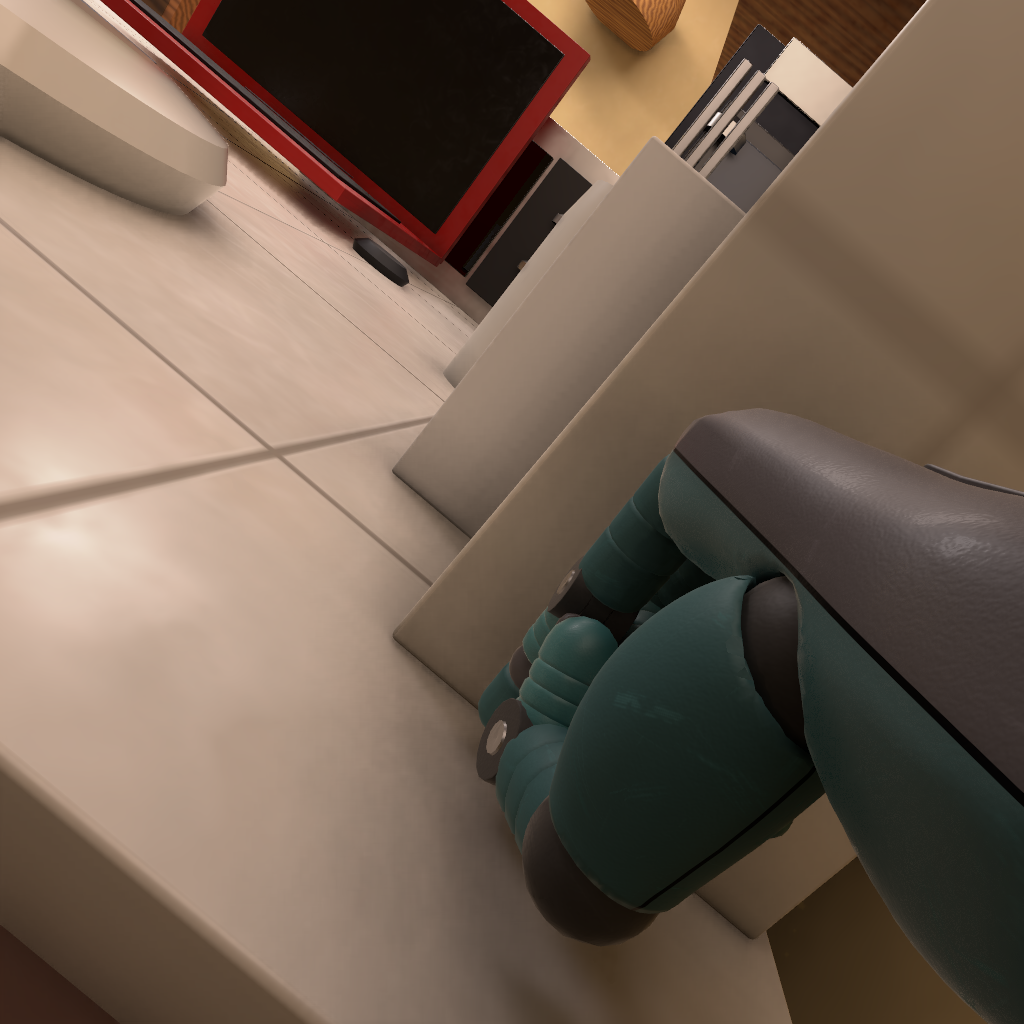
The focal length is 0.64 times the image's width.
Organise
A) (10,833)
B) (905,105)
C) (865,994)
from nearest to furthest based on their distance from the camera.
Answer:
(10,833) → (905,105) → (865,994)

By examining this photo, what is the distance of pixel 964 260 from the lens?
0.508 feet

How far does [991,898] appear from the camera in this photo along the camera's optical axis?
51 millimetres

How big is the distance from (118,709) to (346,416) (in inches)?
9.12

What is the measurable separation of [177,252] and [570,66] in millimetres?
1238

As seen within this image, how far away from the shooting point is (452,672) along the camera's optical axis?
19.3 cm

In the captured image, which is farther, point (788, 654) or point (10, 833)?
point (10, 833)

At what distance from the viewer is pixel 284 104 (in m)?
1.401

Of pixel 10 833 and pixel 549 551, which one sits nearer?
pixel 10 833

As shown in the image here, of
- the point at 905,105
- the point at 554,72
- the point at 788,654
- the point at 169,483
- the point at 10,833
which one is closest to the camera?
the point at 788,654

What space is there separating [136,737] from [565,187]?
4.990ft

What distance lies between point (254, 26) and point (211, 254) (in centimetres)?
133.8

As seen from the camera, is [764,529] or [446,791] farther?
[446,791]

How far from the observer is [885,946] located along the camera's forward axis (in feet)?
0.759

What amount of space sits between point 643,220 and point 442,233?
1.241 metres

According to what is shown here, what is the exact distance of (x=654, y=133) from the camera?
10.579 feet

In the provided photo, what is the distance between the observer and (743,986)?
6.95 inches

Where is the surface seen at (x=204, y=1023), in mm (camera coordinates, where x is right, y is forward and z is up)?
(-46, 101, -77)

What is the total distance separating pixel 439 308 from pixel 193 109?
0.765 meters

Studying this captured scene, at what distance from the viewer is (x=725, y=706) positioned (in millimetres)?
77

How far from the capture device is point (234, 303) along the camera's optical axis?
356 millimetres

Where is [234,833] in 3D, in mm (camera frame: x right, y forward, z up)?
(-47, 112, -54)

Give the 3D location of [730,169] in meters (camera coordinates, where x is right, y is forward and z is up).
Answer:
(0.246, 0.753, 0.385)
